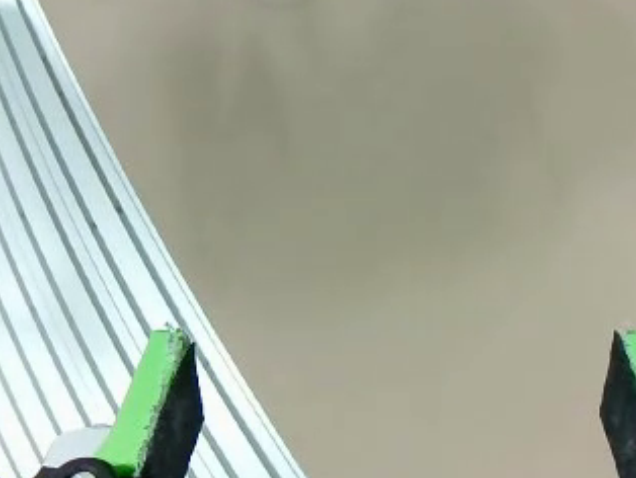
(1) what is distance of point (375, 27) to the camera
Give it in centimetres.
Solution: 51.0cm
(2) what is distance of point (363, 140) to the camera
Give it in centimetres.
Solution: 48.8cm
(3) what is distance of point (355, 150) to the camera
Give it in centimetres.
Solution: 48.7cm
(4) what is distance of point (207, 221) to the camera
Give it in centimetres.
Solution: 49.1cm
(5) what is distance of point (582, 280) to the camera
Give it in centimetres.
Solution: 43.9cm
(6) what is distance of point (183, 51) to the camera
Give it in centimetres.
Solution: 53.1cm
